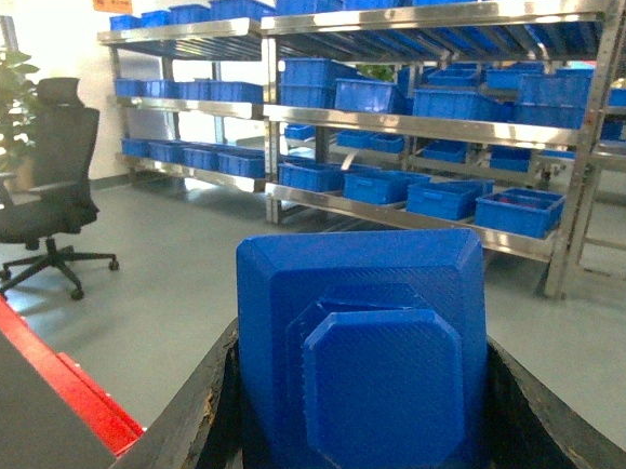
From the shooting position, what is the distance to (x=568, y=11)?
184.6 cm

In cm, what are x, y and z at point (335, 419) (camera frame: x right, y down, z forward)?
(0.4, 3.0, 7.1)

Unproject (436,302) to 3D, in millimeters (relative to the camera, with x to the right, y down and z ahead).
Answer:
(21, 12, 75)

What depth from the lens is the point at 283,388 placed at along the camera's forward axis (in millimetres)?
74

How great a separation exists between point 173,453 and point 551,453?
0.175 feet

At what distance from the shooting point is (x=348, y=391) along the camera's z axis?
2.75 inches

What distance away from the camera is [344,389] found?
0.228 feet

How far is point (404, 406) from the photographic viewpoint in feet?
0.235

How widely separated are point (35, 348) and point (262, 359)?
0.682m

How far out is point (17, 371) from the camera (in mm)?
570

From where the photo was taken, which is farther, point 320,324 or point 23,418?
point 23,418

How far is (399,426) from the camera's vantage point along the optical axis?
0.072 meters

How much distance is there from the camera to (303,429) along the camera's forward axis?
2.92 inches

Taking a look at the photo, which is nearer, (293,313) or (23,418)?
(293,313)

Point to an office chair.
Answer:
[42,196]

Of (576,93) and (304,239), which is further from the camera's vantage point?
(576,93)

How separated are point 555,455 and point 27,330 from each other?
0.770m
